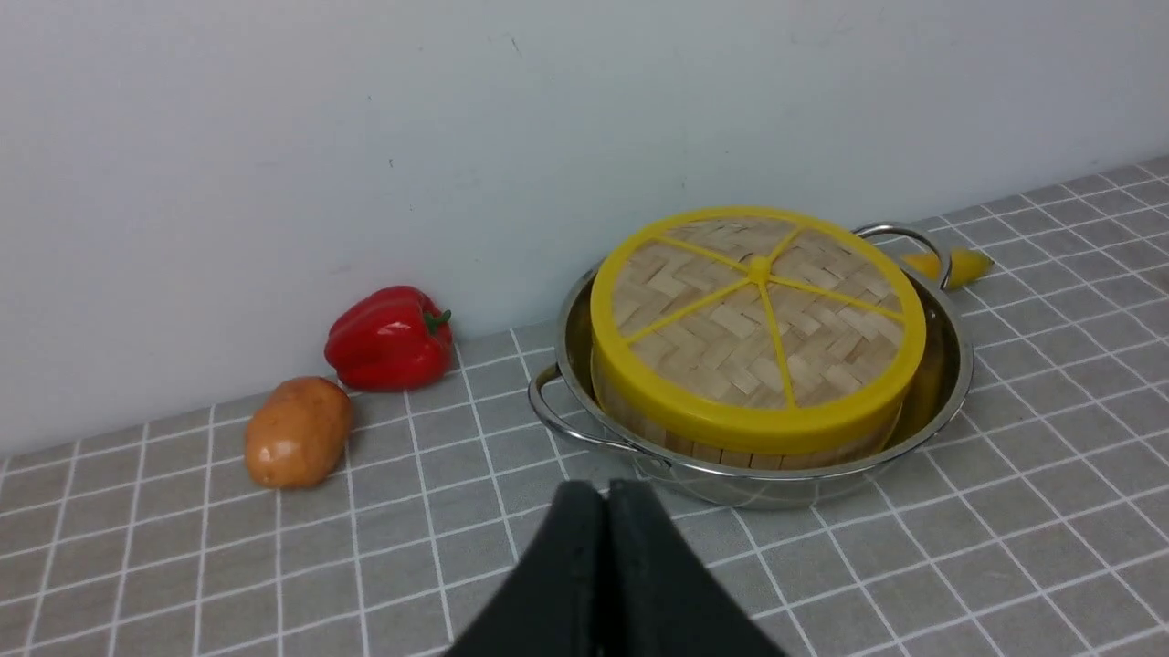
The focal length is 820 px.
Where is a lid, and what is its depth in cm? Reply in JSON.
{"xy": [761, 320], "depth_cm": 48.8}
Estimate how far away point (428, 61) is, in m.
0.537
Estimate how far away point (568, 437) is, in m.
0.497
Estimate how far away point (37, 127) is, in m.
0.485
